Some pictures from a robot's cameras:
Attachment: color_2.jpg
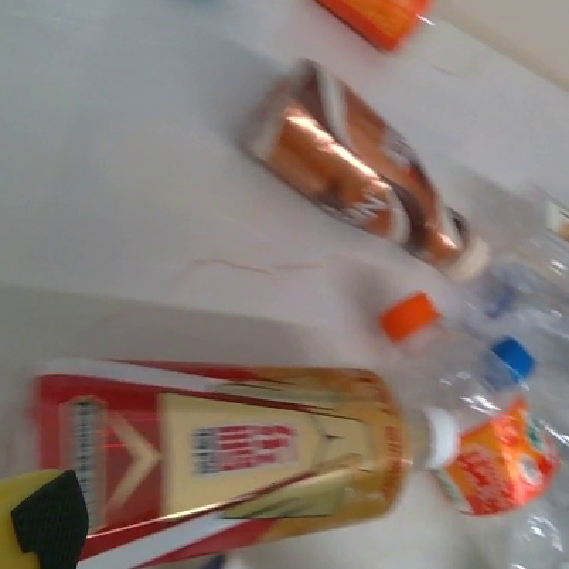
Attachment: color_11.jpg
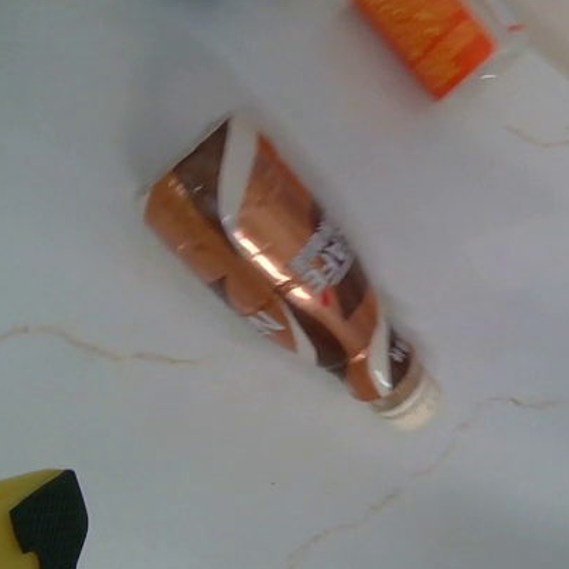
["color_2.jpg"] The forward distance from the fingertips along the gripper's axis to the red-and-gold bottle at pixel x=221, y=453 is 68 mm.
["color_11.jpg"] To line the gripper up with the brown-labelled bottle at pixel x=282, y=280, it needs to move 28 mm left.
